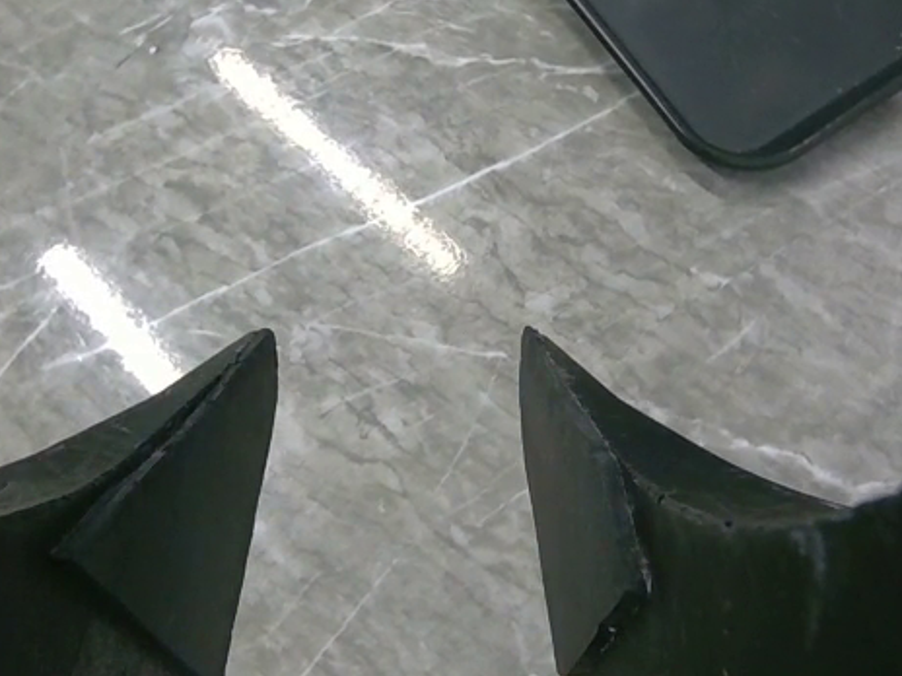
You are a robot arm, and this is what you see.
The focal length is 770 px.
1. Holding the gripper in place, does the black tray seen at 763,45 have to shift left to align with it horizontally?
1: No
2: Yes
2
2. Does a forward translation of 100 mm carry the gripper's fingertips past the point level with the black tray seen at 763,45?
1: No
2: Yes
1
